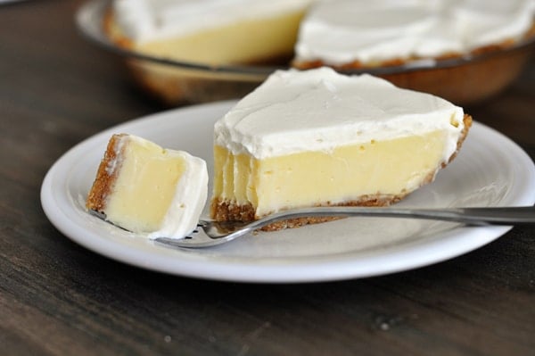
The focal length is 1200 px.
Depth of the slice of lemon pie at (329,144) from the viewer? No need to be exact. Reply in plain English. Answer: Estimated at 45 centimeters.
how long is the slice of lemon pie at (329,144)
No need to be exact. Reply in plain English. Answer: It comes to about 10 centimeters.
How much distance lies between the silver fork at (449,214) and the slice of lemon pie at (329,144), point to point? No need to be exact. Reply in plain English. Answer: 6 centimeters
